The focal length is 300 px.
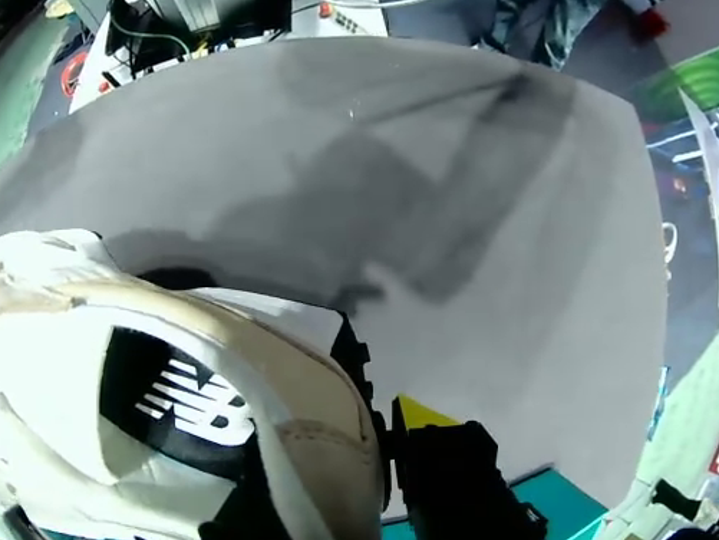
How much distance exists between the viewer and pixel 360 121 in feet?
0.972

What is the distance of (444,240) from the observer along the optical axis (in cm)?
30.6

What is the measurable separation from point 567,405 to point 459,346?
222mm

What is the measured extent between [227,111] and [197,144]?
1.88 inches

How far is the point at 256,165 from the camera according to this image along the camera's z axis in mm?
281

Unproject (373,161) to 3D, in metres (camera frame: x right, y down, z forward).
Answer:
(0.013, -0.111, 0.297)

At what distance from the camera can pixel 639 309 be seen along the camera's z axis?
1.179ft

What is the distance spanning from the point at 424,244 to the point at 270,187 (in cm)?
16.4

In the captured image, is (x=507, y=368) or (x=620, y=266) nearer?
(x=507, y=368)

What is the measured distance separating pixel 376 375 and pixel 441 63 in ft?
1.243

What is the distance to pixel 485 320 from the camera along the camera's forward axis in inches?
12.26

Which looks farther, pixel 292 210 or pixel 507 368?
pixel 507 368

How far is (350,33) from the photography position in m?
0.517

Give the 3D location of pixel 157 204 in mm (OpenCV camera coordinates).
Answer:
(-215, -71, 265)

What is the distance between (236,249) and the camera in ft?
0.910

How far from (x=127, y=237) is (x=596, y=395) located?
67.2 centimetres

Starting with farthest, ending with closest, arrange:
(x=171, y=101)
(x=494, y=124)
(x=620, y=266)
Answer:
(x=620, y=266), (x=494, y=124), (x=171, y=101)

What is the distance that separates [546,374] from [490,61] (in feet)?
1.427

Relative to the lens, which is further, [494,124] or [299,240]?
[494,124]

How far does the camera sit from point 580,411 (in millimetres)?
334

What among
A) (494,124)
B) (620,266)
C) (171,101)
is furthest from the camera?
(620,266)

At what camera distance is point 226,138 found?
0.277 meters

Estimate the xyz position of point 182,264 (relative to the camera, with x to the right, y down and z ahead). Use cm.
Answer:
(-17.8, -0.7, 26.9)
